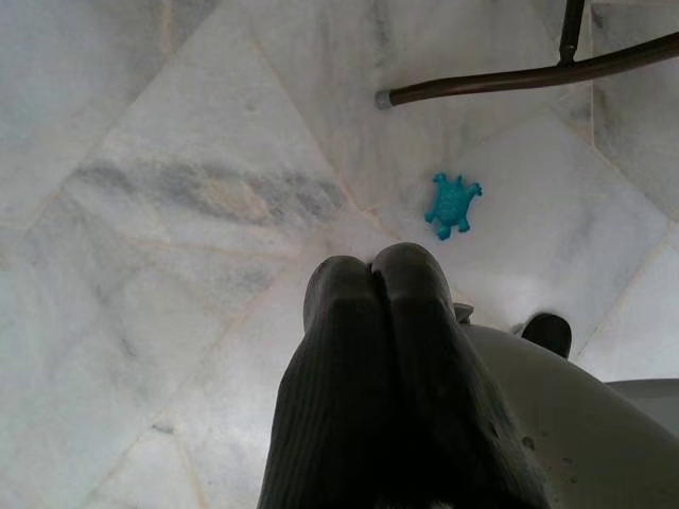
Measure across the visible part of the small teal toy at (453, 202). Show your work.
Physical size ≈ 9.8 cm
Endpoints: (445, 239), (460, 175)
Apparent size = √((460 - 445)² + (239 - 175)²) = 66 px
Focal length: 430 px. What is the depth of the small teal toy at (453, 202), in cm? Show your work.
Distance = focal length × physical size / apparent size = 430 × 9.8 / 66 = 63.8 cm
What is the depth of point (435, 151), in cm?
64.9
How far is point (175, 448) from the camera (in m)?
0.65
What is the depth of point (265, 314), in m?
0.65
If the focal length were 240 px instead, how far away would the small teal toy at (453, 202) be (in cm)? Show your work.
Distance = focal length × physical size / apparent size = 240 × 9.8 / 66 = 35.6 cm
